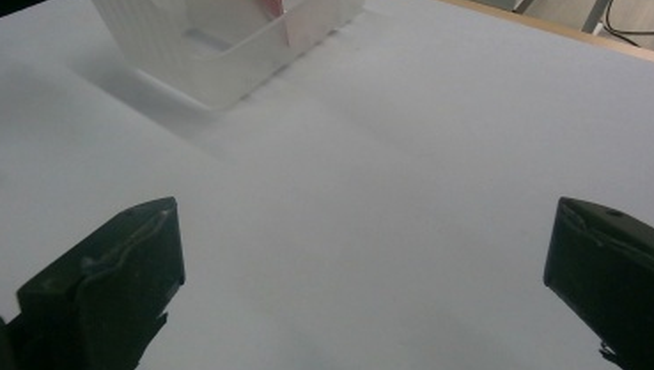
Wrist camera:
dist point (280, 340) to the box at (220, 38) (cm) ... 29.5
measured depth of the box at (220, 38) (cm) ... 37.1
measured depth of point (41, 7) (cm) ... 43.6
